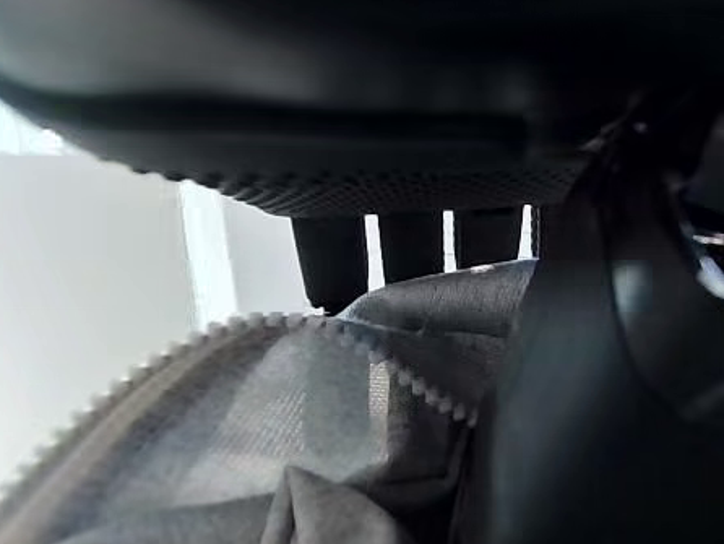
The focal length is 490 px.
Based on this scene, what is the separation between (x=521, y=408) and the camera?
69mm

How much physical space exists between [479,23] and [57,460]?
0.11 metres

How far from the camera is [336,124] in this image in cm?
6.2

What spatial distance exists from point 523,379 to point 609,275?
22mm

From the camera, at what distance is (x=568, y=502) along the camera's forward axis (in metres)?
0.06

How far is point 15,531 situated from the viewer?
10.2 centimetres

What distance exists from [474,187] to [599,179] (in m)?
0.03

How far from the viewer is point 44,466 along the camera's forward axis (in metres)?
0.11

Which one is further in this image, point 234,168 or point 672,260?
point 234,168

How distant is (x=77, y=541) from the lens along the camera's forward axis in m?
0.10

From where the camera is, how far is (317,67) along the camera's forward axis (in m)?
0.06

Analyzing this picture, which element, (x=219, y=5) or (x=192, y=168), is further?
(x=192, y=168)

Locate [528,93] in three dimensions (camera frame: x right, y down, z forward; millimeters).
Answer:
(20, -21, 55)

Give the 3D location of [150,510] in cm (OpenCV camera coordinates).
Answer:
(-3.9, 4.5, 10.3)

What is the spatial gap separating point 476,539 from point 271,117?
72 millimetres

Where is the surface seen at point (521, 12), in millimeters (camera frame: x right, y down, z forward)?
(16, -26, 47)

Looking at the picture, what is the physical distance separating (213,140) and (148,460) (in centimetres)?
7.0

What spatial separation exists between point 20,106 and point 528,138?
64mm

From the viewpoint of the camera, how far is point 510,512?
0.07 meters

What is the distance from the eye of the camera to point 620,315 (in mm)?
52
